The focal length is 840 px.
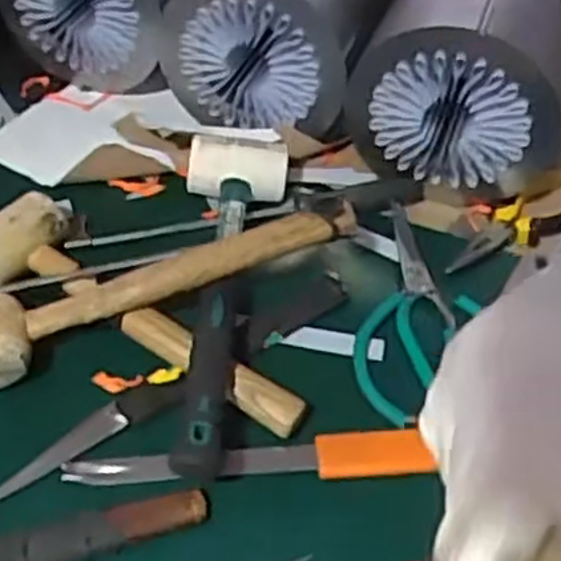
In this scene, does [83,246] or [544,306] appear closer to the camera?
[544,306]

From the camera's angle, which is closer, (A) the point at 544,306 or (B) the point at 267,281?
(A) the point at 544,306

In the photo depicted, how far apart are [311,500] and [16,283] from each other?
9.46 inches

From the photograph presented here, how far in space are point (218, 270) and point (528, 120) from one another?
0.824ft

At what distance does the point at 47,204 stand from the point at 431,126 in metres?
0.298

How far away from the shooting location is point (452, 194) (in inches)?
27.36

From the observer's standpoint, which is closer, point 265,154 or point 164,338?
point 164,338

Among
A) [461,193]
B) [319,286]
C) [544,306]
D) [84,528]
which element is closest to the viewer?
[544,306]

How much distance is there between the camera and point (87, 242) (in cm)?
62.6

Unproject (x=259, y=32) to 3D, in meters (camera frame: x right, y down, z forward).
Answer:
(-0.016, -0.193, 0.645)

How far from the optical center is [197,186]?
658mm

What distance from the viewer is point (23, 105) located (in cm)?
72.3

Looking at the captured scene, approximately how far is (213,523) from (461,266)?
272 mm

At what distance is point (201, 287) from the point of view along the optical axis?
0.555 metres

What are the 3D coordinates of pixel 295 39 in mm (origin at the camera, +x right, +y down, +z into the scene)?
(12, -187, 641)

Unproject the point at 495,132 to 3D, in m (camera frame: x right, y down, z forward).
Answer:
(0.160, -0.111, 0.629)

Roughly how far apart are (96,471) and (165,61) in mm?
372

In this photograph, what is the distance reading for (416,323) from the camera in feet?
1.962

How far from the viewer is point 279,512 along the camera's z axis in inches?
19.91

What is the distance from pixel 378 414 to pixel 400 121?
9.21 inches

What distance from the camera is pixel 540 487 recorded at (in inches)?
8.13

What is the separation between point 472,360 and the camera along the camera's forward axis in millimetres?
239

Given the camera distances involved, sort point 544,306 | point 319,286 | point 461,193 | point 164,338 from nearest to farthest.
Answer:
point 544,306 → point 164,338 → point 319,286 → point 461,193
